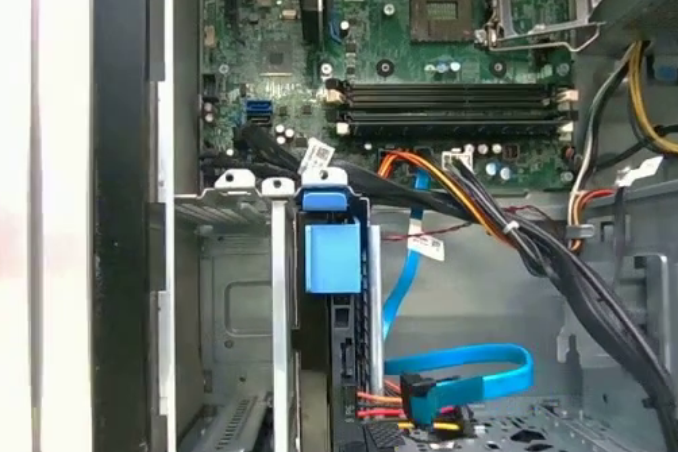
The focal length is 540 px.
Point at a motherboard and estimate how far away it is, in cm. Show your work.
Pixel: (347, 18)
Endpoints: (203, 51), (570, 51)
Span in the image = 570 - 203 = 367 px
True span: about 24.1 cm
Depth = focal length * true span / span in the image = 540 * 24.1 / 367 = 35.5 cm
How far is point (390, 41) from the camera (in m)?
0.351
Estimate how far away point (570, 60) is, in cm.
35.1
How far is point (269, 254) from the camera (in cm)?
35.7
